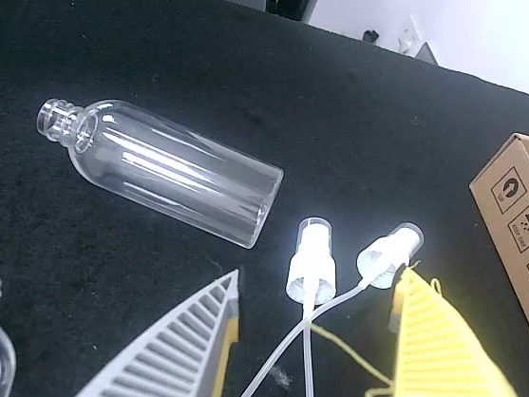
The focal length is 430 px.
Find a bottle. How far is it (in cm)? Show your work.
Position in the image: (131, 152)
Edges: (39, 113), (268, 211)
Size in pixels = √((268 - 39)² + (211 - 113)²) = 249 px
Actual size ≈ 12.1 cm
Depth = focal length · actual size / size in pixels = 430 · 12.1 / 249 = 20.9 cm
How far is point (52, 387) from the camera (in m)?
0.16
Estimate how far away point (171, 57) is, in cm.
31.3
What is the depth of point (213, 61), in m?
0.33
